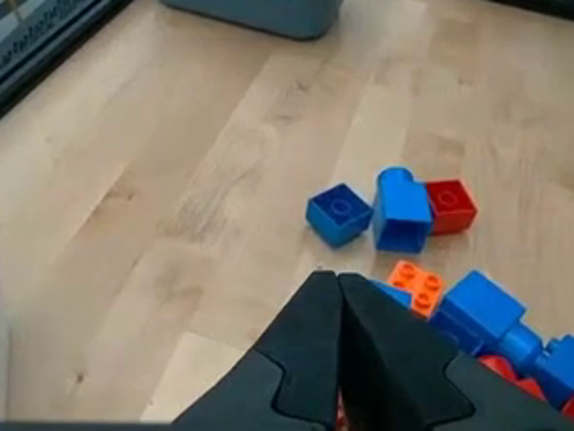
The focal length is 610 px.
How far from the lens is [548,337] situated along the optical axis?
0.377 metres

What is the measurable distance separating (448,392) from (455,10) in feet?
2.183

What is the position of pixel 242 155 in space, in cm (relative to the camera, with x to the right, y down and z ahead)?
(-3.3, -4.4, 45.7)

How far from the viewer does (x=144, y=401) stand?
317mm

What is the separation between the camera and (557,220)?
1.478 ft

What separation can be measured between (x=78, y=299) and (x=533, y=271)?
29.3cm

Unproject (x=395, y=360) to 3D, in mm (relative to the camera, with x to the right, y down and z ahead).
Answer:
(13, 17, 72)

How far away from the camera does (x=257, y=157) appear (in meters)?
0.458

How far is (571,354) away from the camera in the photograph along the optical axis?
32.9 cm

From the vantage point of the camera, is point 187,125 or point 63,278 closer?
point 63,278

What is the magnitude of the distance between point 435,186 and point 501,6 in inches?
14.04

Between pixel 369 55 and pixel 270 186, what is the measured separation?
20.9 centimetres

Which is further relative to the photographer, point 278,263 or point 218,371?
point 278,263

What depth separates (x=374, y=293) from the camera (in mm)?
93

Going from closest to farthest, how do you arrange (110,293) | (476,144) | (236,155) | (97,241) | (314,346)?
(314,346), (110,293), (97,241), (236,155), (476,144)

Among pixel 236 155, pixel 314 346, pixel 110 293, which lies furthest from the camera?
pixel 236 155

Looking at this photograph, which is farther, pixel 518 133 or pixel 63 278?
pixel 518 133

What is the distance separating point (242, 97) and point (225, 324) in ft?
0.727

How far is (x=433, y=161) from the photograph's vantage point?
48.0 centimetres

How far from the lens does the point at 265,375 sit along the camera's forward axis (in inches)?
2.68

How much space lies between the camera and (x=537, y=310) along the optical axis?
0.390 metres

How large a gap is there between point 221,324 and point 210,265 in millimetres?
43

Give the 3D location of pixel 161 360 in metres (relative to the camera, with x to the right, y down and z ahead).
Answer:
(-0.069, 0.079, 0.334)
